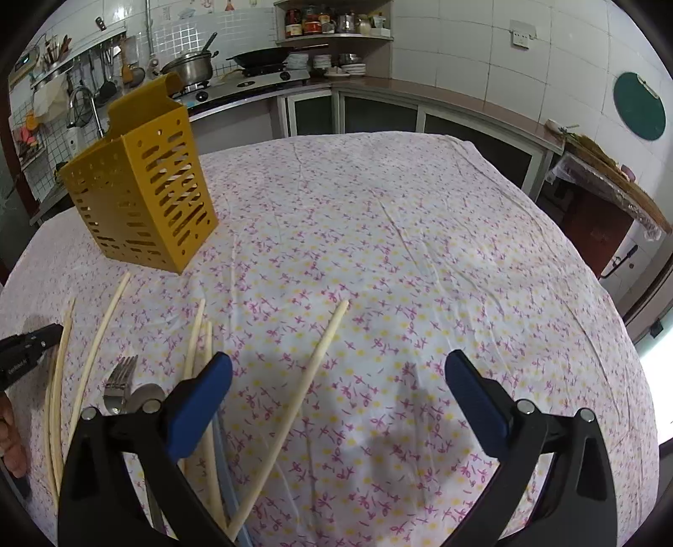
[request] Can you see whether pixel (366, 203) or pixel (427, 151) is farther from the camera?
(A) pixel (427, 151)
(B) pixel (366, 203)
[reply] A
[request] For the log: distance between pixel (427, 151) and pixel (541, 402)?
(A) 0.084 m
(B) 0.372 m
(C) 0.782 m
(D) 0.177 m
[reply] B
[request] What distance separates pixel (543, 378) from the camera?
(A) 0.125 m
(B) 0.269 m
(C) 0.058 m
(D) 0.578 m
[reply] A
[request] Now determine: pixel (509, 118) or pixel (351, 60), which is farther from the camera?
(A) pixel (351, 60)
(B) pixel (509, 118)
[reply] A
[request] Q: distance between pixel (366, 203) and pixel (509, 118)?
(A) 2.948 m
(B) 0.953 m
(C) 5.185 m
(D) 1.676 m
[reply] B
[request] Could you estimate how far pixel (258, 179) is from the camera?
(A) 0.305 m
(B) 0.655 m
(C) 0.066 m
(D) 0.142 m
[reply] A
